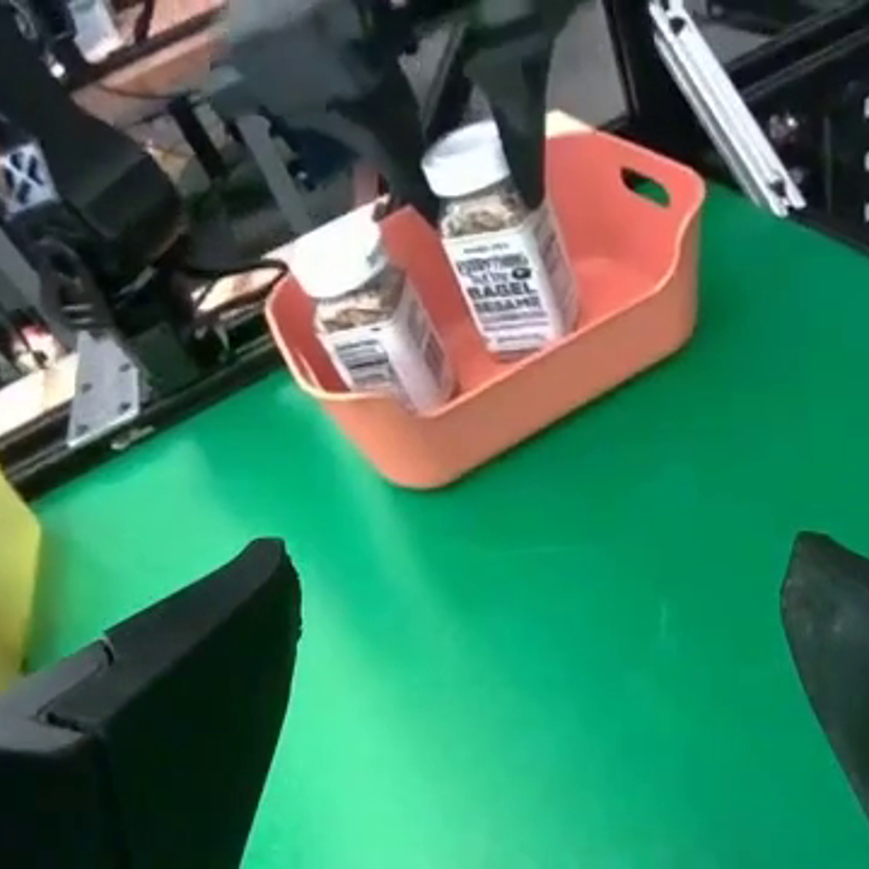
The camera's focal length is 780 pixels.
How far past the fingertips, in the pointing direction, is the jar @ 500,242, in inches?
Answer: 10.2
